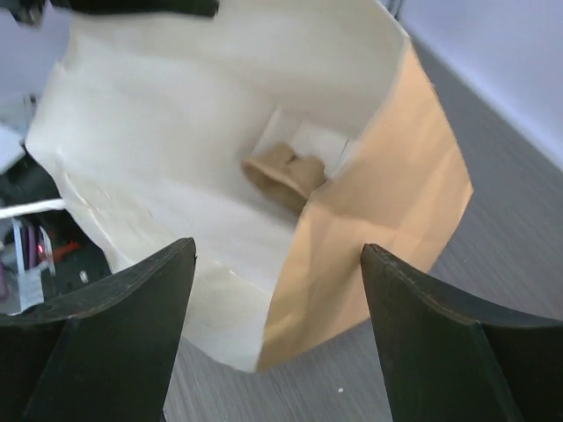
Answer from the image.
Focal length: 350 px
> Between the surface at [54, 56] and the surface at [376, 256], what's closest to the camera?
The surface at [376, 256]
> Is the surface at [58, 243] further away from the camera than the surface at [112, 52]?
Yes
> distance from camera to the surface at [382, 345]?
Approximately 0.120 m
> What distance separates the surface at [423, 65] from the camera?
Approximately 0.712 m
